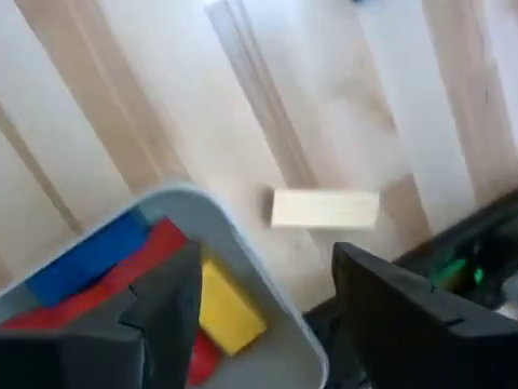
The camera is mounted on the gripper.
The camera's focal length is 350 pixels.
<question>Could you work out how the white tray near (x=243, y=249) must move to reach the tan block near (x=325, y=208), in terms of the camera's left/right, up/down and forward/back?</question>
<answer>0.055 m to the right / 0.029 m up / 0.005 m back</answer>
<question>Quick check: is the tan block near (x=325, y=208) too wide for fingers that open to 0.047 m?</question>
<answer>No</answer>
